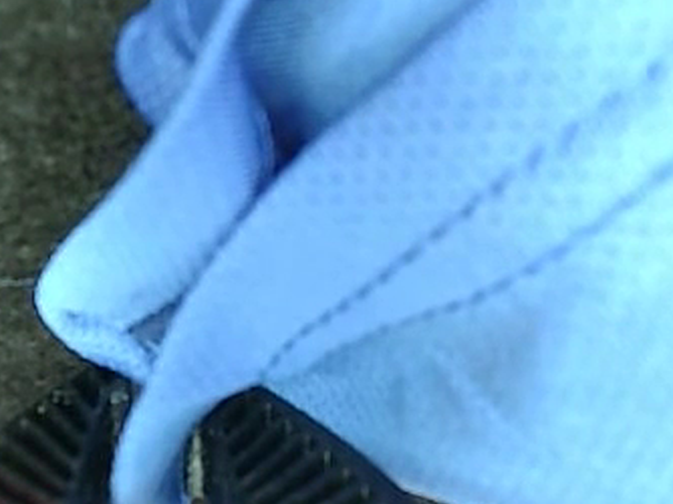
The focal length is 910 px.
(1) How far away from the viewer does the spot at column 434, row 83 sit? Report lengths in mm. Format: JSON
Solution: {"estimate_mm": 91}
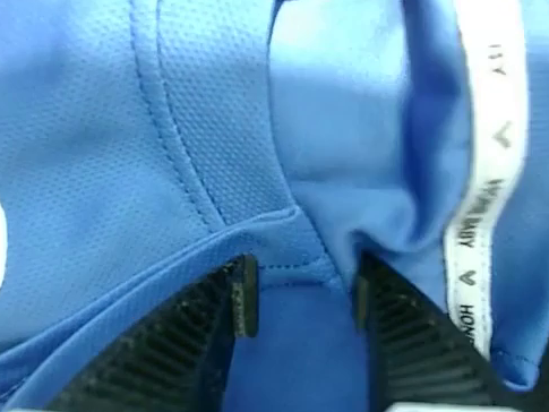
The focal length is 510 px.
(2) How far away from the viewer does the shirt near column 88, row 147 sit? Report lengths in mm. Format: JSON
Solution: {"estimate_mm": 120}
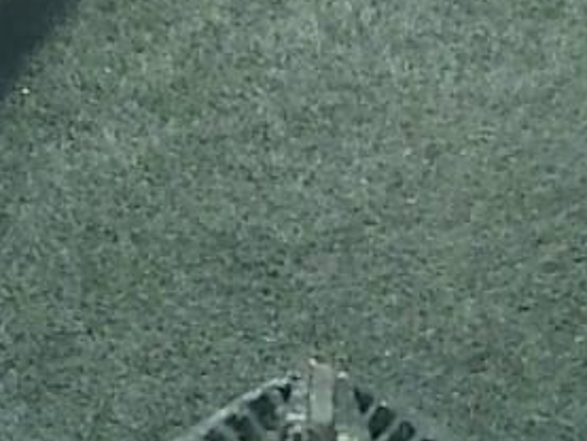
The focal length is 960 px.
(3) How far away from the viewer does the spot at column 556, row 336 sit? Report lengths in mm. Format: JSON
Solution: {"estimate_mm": 144}
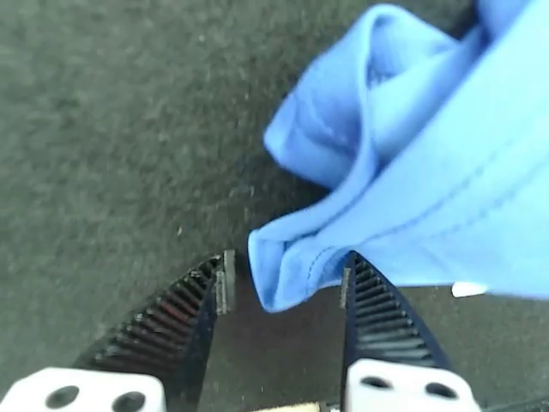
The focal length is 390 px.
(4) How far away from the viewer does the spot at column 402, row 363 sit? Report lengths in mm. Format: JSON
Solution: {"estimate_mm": 79}
